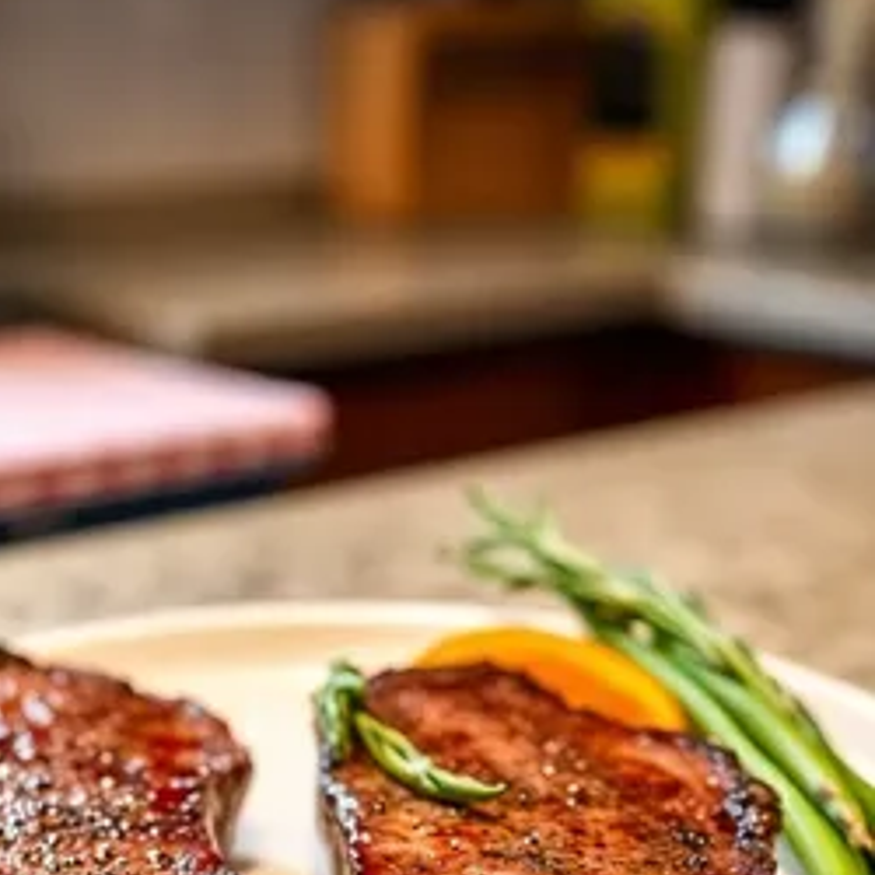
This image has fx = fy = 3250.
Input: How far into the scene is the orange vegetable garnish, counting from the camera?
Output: 28.0 in
